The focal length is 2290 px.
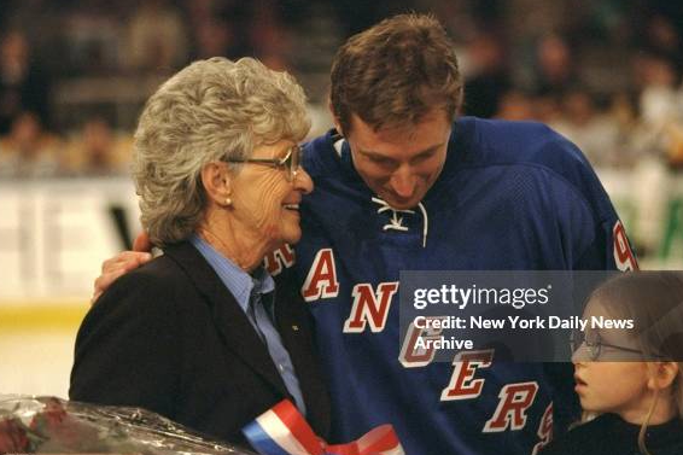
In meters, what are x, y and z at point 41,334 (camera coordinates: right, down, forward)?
(-1.57, 0.56, 12.03)

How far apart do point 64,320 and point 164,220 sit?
7.74 metres

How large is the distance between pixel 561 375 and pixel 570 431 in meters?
0.54

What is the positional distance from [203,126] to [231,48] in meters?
10.9

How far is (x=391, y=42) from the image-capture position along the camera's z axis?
4271 mm

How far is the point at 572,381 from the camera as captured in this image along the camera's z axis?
4688 millimetres

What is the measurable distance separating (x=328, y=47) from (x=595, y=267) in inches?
441

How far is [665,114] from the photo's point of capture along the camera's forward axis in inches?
524

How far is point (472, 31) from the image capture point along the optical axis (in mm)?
15398

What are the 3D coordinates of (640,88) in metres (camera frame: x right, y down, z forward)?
(1.85, -0.86, 14.20)

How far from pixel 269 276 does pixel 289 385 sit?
38 cm

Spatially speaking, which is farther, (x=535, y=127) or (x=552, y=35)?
(x=552, y=35)

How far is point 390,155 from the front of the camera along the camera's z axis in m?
4.40

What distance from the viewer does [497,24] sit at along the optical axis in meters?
15.5

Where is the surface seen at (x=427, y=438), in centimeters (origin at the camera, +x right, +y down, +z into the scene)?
(17, 42, 455)

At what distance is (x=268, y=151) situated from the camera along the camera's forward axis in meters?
4.35

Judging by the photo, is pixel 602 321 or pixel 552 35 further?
pixel 552 35

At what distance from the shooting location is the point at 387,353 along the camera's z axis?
457 centimetres

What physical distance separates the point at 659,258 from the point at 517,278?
7.73 m

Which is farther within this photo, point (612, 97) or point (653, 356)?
point (612, 97)

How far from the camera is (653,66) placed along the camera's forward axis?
13.9 m

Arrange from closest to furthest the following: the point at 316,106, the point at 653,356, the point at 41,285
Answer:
the point at 653,356
the point at 41,285
the point at 316,106

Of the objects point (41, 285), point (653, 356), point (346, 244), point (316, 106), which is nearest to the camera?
point (653, 356)
